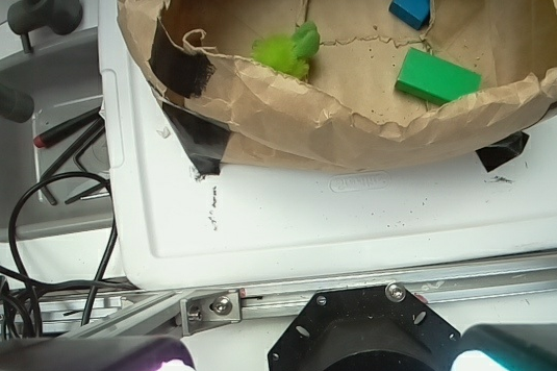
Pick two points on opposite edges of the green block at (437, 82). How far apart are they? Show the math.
True size ≈ 3.2 cm
Opposite edges: (431, 101), (446, 61)
Size in the image = √((446 − 431)² + (101 − 61)²) = 43 px
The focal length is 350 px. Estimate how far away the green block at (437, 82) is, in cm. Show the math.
Depth = focal length × true size / size in the image = 350 × 3.2 / 43 = 26.0 cm
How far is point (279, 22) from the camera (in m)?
0.278
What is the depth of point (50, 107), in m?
0.297
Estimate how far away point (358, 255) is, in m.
0.281
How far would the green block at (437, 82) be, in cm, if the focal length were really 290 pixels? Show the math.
Depth = focal length × true size / size in the image = 290 × 3.2 / 43 = 21.6 cm
